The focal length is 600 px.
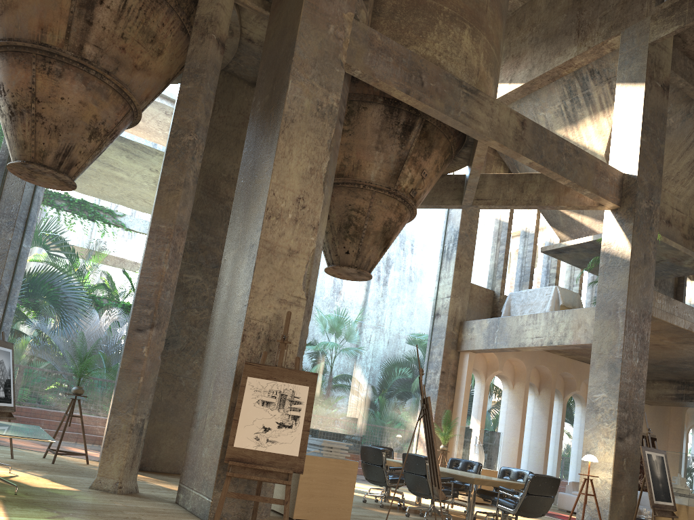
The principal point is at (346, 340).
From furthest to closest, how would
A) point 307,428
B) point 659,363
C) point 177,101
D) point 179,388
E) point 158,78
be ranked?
1. point 659,363
2. point 179,388
3. point 158,78
4. point 177,101
5. point 307,428

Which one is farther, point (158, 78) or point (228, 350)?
point (158, 78)

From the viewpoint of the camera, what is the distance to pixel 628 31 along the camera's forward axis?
37.0 ft

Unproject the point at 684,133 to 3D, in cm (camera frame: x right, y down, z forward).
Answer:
(754, -464, 1332)

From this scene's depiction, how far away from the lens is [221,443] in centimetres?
569

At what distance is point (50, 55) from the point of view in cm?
701

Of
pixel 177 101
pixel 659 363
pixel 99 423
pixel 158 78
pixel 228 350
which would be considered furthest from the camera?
pixel 99 423

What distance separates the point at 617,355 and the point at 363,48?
6.35m

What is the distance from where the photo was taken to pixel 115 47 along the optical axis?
7288 millimetres

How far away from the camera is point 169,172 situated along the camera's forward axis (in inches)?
280

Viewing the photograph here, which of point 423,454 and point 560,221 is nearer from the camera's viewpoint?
point 423,454

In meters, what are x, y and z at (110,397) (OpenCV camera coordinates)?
(-15.20, 3.64, 38.21)

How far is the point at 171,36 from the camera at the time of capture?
7.78m

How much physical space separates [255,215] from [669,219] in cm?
1186

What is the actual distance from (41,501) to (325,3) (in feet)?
19.2

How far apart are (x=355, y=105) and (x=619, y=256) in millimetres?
5267

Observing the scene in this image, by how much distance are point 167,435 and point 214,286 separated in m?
2.42

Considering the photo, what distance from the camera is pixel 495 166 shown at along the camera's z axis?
1522 centimetres

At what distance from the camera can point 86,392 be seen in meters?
37.4

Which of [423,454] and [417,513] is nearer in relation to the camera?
[417,513]

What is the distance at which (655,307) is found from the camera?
11.0 metres

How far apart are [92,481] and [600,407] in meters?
7.93

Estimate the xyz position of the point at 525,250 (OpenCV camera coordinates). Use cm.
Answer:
(471, -236, 1570)
